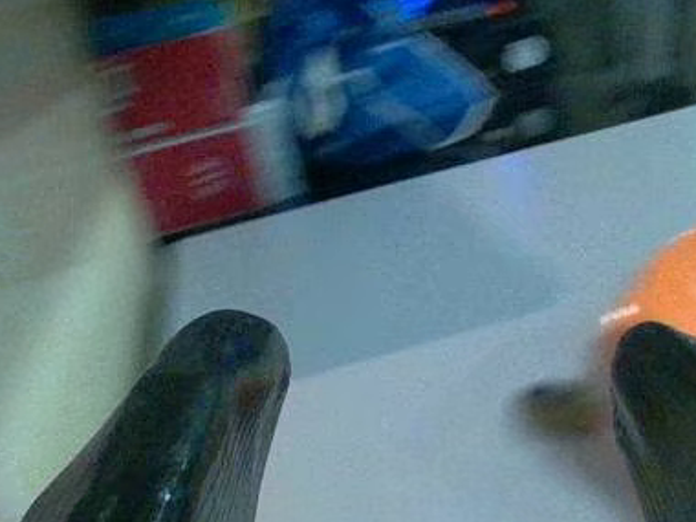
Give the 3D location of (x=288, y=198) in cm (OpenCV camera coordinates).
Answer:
(-6.9, -7.3, 89.3)

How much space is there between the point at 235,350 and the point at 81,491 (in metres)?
0.025

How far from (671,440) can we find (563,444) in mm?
290

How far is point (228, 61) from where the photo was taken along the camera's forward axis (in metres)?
0.844

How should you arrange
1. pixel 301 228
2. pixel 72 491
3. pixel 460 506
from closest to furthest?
1. pixel 72 491
2. pixel 460 506
3. pixel 301 228

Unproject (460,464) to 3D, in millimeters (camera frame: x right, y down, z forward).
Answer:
(56, 100, 363)

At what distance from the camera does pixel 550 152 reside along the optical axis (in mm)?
828

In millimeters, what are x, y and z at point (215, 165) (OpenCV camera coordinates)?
(-150, -108, 862)

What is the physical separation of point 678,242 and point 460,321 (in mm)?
161

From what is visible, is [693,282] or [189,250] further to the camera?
[189,250]

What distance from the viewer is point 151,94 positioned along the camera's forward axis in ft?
2.756

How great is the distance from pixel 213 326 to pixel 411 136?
2.839ft

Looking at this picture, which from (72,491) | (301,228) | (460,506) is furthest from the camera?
(301,228)

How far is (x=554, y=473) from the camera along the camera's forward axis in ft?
1.115

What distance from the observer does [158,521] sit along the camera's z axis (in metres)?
0.061

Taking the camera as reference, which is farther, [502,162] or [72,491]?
[502,162]

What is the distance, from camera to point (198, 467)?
0.067 meters

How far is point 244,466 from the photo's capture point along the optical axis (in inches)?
3.27

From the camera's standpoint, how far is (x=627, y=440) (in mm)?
99

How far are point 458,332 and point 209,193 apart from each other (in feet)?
1.507

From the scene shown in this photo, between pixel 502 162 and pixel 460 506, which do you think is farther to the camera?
pixel 502 162

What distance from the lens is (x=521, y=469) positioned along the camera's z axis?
0.348 m

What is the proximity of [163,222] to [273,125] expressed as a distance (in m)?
0.168
